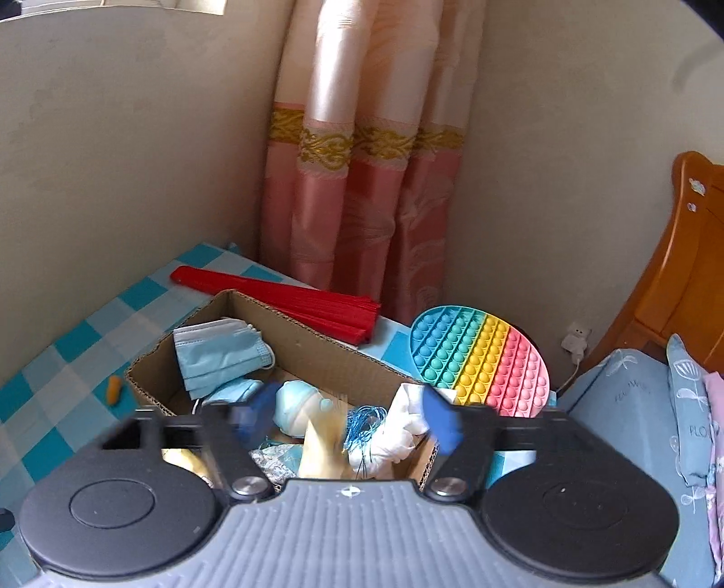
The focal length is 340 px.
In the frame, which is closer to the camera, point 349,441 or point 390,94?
point 349,441

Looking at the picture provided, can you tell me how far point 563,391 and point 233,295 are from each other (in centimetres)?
105.2

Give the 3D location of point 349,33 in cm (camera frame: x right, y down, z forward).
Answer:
(-0.4, -33.2, 30.2)

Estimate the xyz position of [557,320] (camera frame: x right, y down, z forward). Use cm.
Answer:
(69.0, 3.2, 98.4)

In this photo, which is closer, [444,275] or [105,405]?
[105,405]

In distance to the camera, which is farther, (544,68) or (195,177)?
(544,68)

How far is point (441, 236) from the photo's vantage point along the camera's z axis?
3.208 ft

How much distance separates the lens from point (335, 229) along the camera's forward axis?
19.41 inches

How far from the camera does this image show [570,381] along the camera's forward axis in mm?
932

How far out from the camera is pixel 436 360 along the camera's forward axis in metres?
0.38

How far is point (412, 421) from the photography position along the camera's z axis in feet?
0.79

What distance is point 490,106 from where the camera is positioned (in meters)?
0.75

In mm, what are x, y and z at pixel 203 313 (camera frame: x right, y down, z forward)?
(-134, 2, 284)

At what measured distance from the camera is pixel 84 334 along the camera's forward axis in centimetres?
30.8

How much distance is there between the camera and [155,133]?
320 millimetres

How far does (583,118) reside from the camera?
644 mm

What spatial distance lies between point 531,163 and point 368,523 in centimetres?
100.0

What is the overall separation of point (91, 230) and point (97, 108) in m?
0.14

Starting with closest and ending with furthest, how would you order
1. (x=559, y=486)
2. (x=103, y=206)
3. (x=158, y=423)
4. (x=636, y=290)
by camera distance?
(x=559, y=486) < (x=158, y=423) < (x=103, y=206) < (x=636, y=290)

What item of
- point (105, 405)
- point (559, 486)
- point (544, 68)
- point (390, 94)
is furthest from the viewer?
point (544, 68)

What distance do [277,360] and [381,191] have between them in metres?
0.33

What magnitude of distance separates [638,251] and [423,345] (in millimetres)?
884

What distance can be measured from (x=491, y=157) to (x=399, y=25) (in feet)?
1.94
